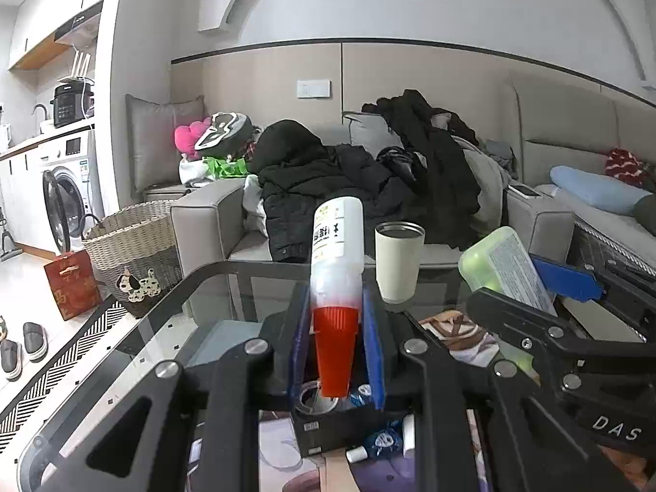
Should a centred tool travel away from or towards the left side of the frame to grab the pale green case located at <498, 260>?
[A] away from [B] towards
A
Which would a tape measure from the camera show a bigger reading for, the cream tumbler or the red cap located at <336, 344>?
[A] the red cap [B] the cream tumbler
B
